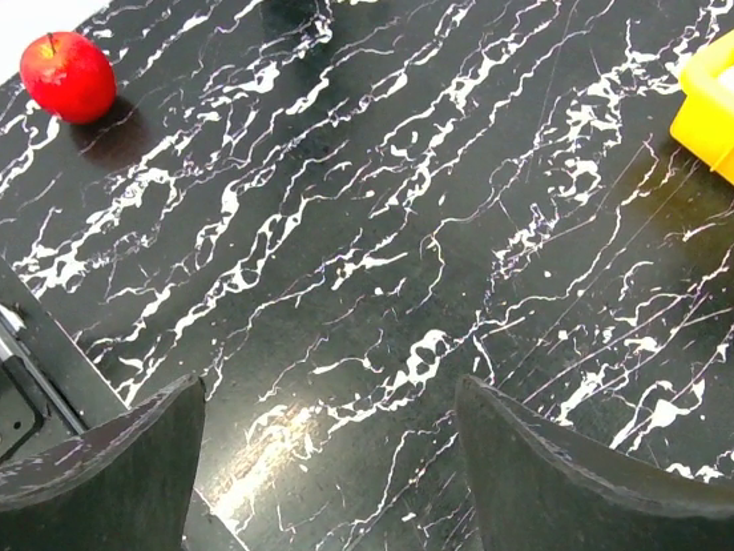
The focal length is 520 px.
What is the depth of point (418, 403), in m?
0.36
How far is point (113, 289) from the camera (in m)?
0.44
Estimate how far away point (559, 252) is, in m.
0.39
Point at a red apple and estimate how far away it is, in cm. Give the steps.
Position in the image: (68, 76)
Endpoints: (40, 105), (97, 48)
Size in pixels = √((97 − 40)² + (105 − 48)²) = 81 px
Actual size ≈ 7.4 cm
Depth = focal length × actual size ÷ size in pixels = 520 × 7.4 ÷ 81 = 47.5 cm
